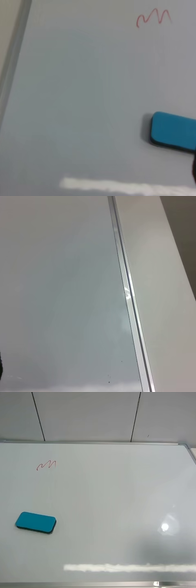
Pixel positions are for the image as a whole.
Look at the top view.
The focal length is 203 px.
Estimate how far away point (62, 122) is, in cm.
36.8
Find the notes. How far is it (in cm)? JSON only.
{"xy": [153, 17], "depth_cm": 46.1}
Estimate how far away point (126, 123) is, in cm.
36.9
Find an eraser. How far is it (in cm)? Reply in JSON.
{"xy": [176, 132], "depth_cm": 35.0}
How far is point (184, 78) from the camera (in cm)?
40.2
